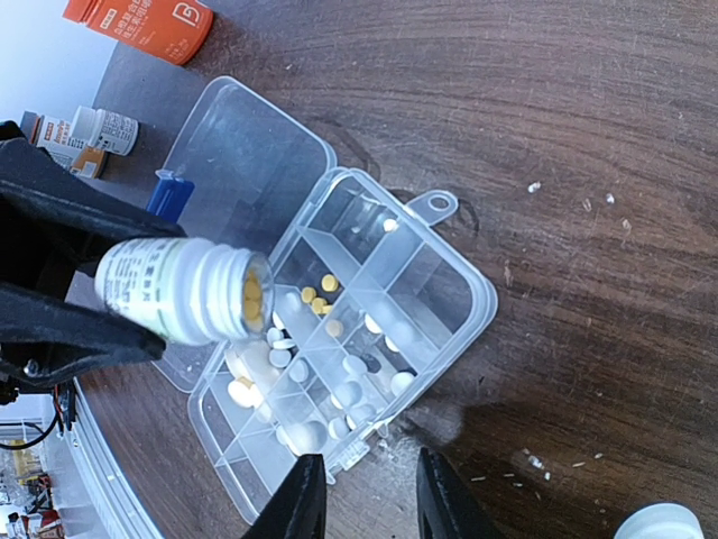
(1) From the camera's point of view, which is nearer: the surface at column 468, row 56 or the surface at column 594, row 158?
1: the surface at column 468, row 56
2: the surface at column 594, row 158
Solution: 2
(2) What distance separates the surface at column 88, row 510 from the camera?
1: 33.0cm
2: 12.8cm
3: 20.5cm
4: 53.0cm
Solution: 1
(3) The surface at column 384, row 332 — depth?
1: 2.2cm
2: 10.5cm
3: 1.0cm
4: 4.9cm
Solution: 2
(4) Tell me the distance from the viewpoint to the surface at column 211, row 188.
1: 27.0cm
2: 13.1cm
3: 9.1cm
4: 18.8cm
Solution: 4
(5) how far away is the surface at column 90, row 423 from the camera in this shot
1: 15.6cm
2: 117.2cm
3: 30.5cm
4: 59.8cm
Solution: 3
(6) How much distance separates the camera from the surface at column 672, row 189?
1: 7.4cm
2: 3.5cm
Solution: 1
